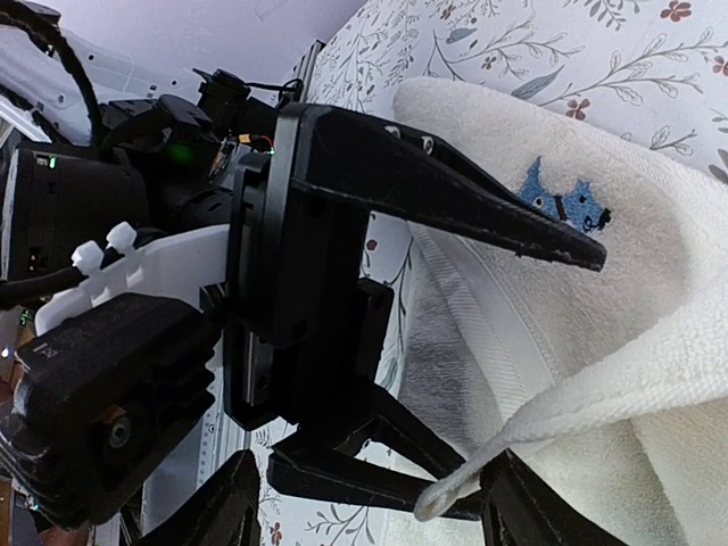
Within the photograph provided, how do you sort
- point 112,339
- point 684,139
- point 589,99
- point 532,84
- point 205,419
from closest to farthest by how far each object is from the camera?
1. point 112,339
2. point 684,139
3. point 589,99
4. point 532,84
5. point 205,419

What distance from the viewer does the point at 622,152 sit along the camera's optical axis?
0.111m

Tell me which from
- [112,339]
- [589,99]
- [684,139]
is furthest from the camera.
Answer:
[589,99]

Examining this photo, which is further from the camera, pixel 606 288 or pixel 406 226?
pixel 406 226

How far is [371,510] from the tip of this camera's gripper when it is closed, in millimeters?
108

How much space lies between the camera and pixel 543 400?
0.079 m

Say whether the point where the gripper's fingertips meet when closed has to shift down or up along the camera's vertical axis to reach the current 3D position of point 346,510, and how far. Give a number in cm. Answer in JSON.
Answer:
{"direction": "down", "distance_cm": 8.1}

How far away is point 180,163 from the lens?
0.600 feet

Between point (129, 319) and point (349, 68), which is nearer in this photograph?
point (129, 319)

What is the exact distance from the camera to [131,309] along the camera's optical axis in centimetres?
7.4

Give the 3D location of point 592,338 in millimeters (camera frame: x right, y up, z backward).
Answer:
(73, -22, -110)

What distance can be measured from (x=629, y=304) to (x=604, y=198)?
3.8 cm

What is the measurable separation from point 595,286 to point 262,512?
0.278 m

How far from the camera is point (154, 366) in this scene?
0.073 meters

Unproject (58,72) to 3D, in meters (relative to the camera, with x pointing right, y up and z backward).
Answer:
(-0.209, 0.135, -0.182)

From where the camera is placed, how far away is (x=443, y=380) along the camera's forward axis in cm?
16.9

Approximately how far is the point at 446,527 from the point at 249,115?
498 mm

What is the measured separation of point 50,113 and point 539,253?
28.7cm

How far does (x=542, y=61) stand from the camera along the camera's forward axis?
18.0cm

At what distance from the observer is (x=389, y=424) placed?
0.487ft

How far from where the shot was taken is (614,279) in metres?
0.106

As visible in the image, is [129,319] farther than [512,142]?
No

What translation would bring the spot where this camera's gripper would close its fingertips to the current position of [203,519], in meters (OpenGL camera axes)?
(-0.033, 0.004, 0.033)

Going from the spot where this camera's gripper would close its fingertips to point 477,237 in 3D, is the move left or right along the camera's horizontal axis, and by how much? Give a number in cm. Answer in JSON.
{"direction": "right", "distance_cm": 2.4}

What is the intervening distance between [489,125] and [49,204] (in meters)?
0.184

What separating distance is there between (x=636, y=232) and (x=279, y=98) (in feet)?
1.859

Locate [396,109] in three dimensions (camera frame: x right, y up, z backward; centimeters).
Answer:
(1.8, 9.5, -21.7)
